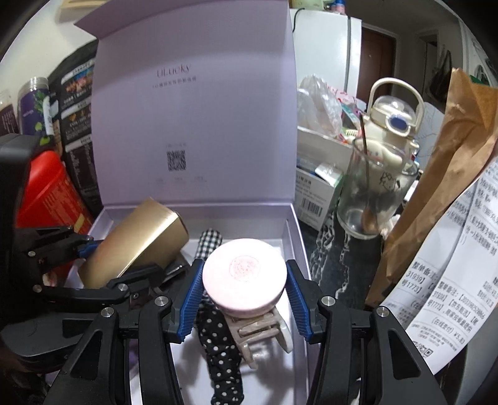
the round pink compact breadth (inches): 2
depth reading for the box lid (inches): 6
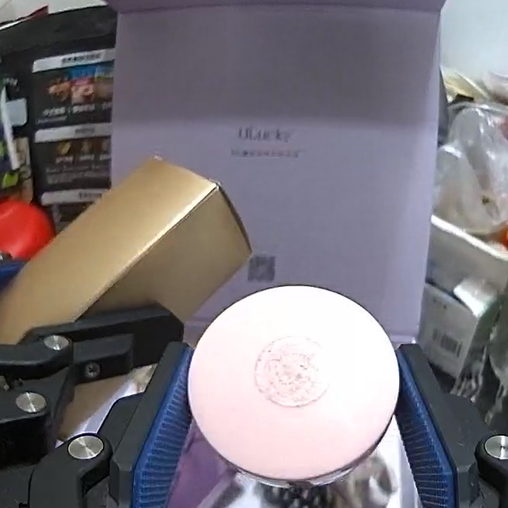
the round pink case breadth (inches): 2
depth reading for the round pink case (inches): 4
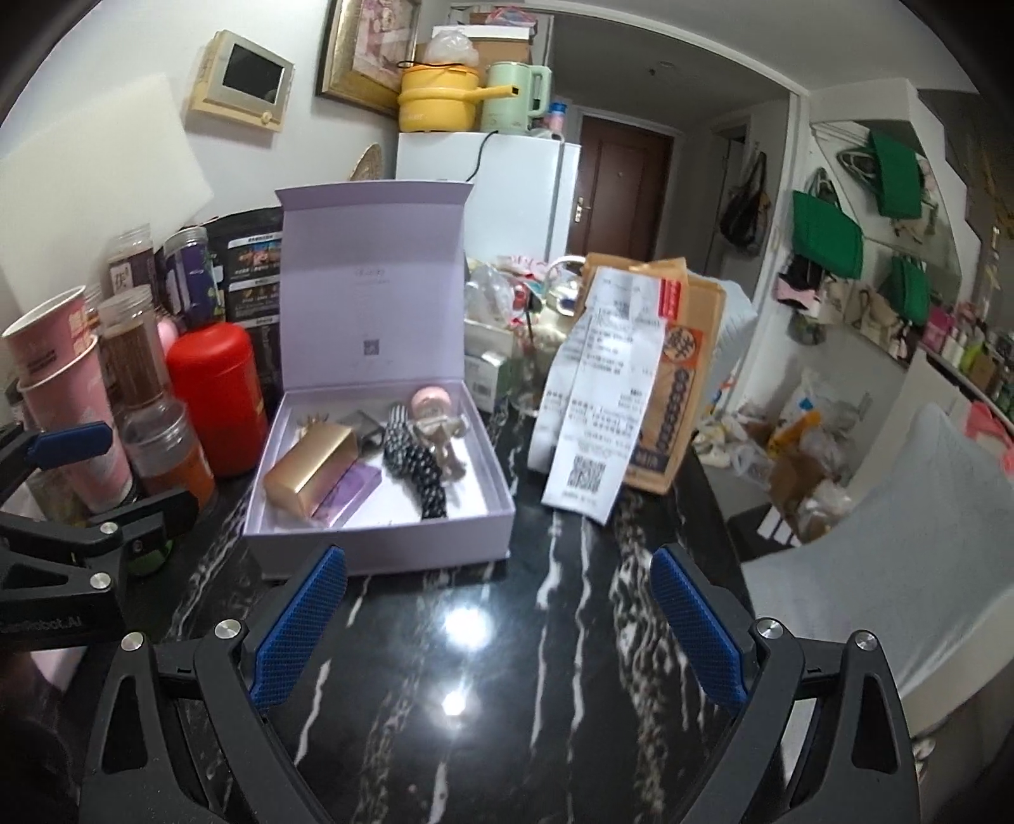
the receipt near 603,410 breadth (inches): 4
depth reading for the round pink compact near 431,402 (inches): 18
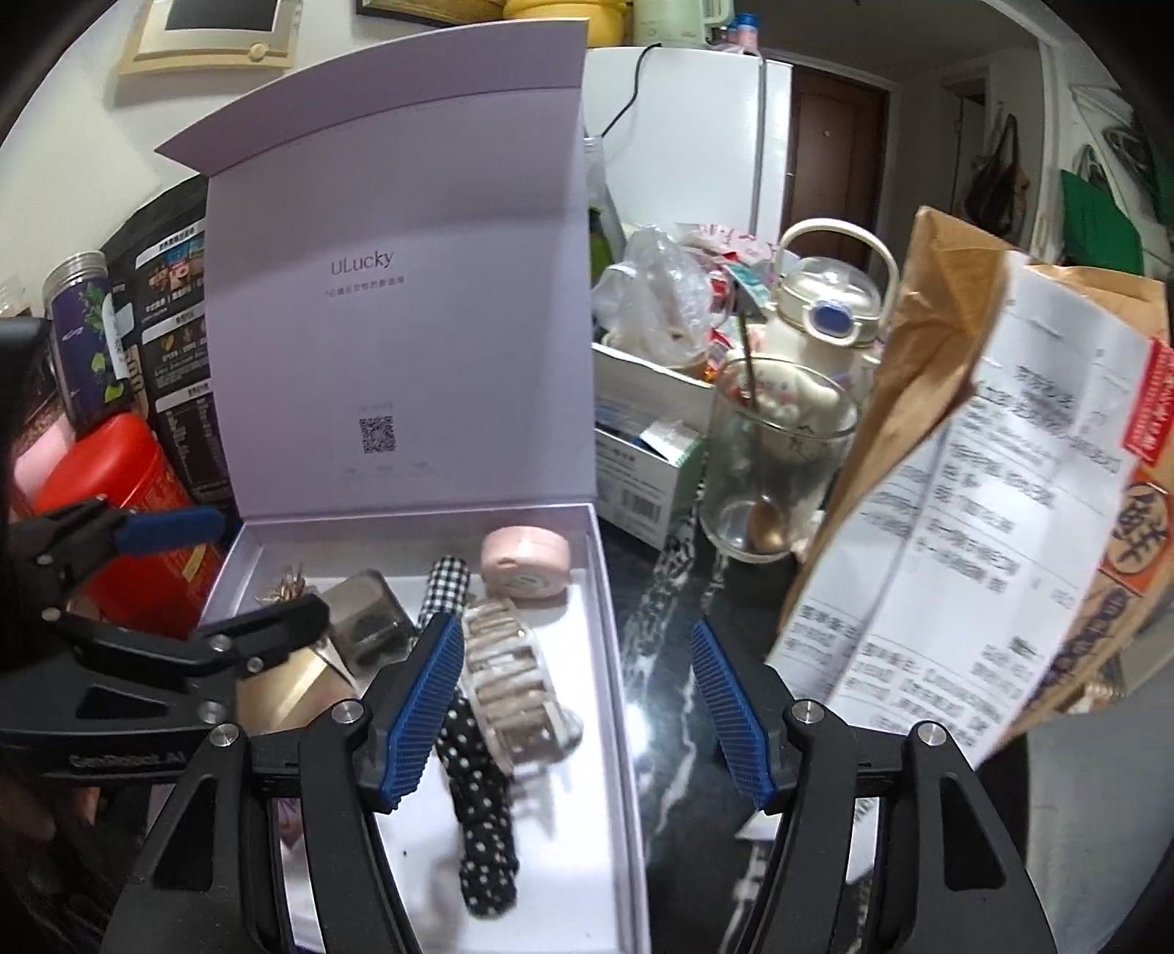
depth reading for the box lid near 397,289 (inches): 7
